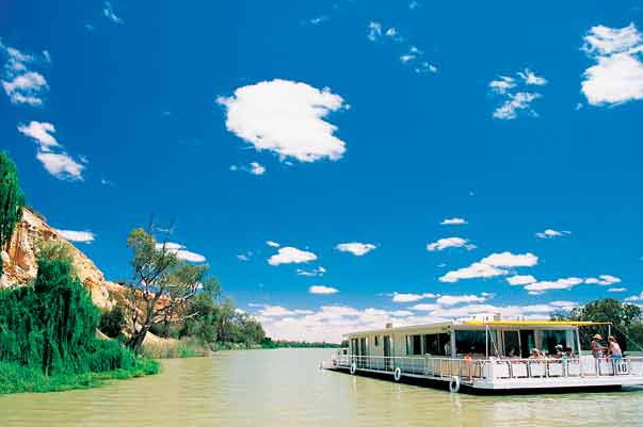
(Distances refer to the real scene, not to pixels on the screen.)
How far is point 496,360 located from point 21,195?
2089 centimetres

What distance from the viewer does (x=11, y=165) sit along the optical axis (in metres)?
21.7

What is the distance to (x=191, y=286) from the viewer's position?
5852cm

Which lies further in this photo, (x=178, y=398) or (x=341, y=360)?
(x=341, y=360)

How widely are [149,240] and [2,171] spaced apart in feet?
97.7

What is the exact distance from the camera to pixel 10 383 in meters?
20.1

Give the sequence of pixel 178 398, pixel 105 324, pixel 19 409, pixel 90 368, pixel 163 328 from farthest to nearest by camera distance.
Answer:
pixel 163 328
pixel 105 324
pixel 90 368
pixel 178 398
pixel 19 409

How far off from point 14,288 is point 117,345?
7.76 metres

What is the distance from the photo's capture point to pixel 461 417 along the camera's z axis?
1492 cm

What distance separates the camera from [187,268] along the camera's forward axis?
58829 millimetres

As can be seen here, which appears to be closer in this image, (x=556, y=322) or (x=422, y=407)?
(x=422, y=407)

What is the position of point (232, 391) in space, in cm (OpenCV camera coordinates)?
(-422, 849, 2420)

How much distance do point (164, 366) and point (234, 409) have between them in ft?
105

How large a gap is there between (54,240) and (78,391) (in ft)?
120

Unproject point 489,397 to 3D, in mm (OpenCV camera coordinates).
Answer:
(6531, 7179, 20038)

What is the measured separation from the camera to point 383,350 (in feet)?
106

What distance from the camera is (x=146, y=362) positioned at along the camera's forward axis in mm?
36246

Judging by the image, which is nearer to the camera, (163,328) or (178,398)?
(178,398)

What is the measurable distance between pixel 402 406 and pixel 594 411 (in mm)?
5947

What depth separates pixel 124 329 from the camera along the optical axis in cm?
6088

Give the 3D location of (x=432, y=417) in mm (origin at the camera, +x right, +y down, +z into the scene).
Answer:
(3228, 5984, 14991)

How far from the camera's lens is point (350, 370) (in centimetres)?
3715

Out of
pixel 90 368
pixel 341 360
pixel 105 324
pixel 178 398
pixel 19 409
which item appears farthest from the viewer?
pixel 105 324
